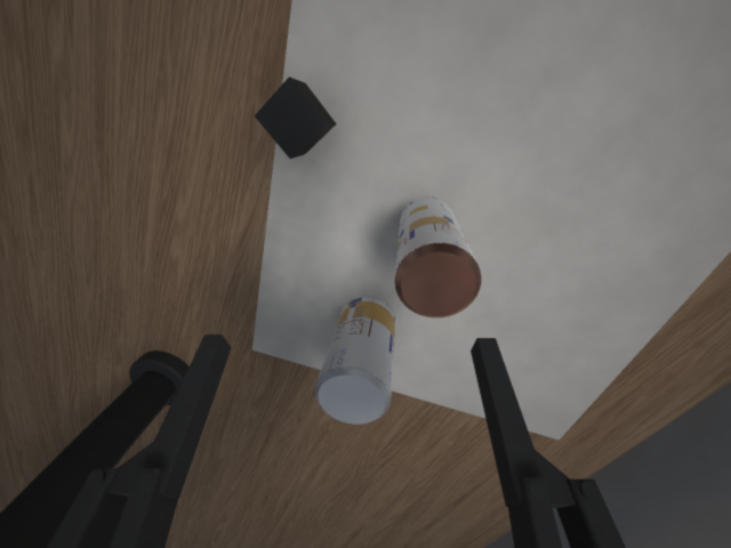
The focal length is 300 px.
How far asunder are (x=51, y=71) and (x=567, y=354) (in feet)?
1.991

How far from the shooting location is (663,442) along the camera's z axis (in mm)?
476

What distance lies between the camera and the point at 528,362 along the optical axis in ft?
1.200

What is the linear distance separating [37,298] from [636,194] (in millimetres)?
722

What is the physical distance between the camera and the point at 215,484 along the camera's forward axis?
0.583 m

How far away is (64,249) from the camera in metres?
0.380

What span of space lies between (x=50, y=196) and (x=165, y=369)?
0.247 metres

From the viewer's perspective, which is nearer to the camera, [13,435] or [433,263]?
[433,263]

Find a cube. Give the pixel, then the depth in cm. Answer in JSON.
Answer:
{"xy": [295, 118], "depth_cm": 24.1}

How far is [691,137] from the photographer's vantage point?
248 mm

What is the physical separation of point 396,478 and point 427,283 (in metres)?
0.458

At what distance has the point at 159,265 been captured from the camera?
372 millimetres

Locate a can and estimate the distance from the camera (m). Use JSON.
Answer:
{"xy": [434, 260], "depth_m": 0.180}

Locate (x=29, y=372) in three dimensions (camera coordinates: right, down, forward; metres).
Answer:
(-0.553, 0.163, 0.501)

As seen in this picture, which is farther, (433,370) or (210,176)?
(433,370)

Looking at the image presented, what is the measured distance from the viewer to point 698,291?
304 millimetres

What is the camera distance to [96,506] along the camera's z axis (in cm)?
8.8

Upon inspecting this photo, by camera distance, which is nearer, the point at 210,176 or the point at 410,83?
the point at 410,83

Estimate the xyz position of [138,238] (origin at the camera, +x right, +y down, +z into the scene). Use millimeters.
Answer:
(-267, -42, 359)
